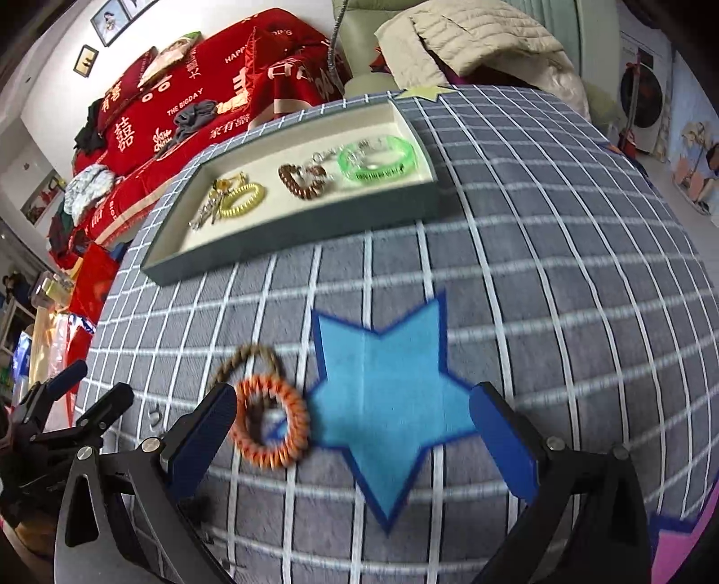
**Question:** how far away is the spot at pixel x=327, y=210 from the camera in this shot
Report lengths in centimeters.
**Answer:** ~18.4 centimeters

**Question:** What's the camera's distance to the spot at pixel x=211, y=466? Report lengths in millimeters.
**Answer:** ~141 millimeters

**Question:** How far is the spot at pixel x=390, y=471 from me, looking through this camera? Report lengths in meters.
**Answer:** ~0.120 meters

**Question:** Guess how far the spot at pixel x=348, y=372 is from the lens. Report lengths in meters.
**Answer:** ~0.154 meters

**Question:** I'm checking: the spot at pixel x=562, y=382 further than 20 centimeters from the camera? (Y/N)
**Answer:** N

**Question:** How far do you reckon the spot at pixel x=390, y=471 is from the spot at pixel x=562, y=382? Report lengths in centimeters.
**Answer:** ~10.4 centimeters

